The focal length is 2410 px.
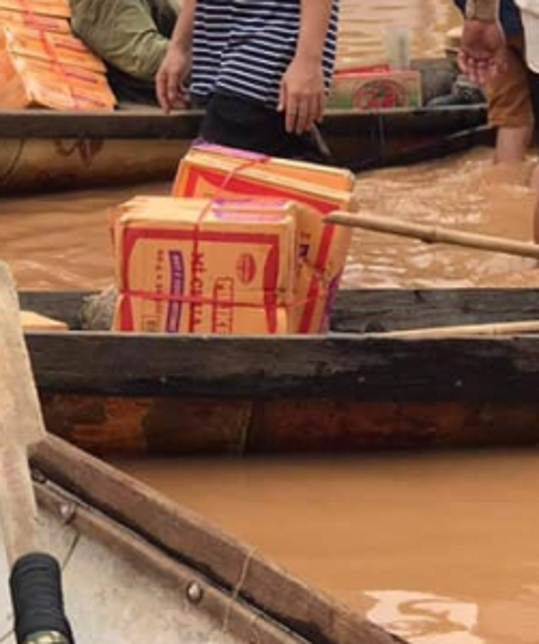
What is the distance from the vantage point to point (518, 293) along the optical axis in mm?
6766

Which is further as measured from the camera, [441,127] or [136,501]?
[441,127]

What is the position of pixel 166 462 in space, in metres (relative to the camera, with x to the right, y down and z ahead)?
(-0.26, 0.35, 6.09)

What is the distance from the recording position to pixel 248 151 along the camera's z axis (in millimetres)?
6458

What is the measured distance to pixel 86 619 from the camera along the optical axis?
160 inches

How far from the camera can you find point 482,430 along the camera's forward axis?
606 cm

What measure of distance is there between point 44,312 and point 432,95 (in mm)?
3598

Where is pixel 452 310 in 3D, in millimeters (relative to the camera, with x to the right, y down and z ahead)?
(506, -33, 6678)

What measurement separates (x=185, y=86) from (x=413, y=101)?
9.08 feet

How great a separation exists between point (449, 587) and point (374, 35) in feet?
25.5

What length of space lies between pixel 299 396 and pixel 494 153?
3753 mm

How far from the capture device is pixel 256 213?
233 inches

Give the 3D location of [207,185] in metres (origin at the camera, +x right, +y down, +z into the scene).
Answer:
(-0.16, -0.35, 6.25)

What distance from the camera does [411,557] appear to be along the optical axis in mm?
5519

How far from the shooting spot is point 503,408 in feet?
19.8

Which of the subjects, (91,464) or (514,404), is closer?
(91,464)

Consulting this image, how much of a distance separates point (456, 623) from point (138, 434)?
1197mm

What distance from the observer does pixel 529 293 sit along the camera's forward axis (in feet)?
22.2

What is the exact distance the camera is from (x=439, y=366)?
590cm

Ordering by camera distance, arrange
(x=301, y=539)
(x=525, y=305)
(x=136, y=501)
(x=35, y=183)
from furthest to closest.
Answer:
(x=35, y=183)
(x=525, y=305)
(x=301, y=539)
(x=136, y=501)

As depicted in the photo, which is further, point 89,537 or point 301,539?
point 301,539

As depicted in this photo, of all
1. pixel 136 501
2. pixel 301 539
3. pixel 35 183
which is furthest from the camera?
pixel 35 183

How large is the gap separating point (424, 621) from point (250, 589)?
141cm
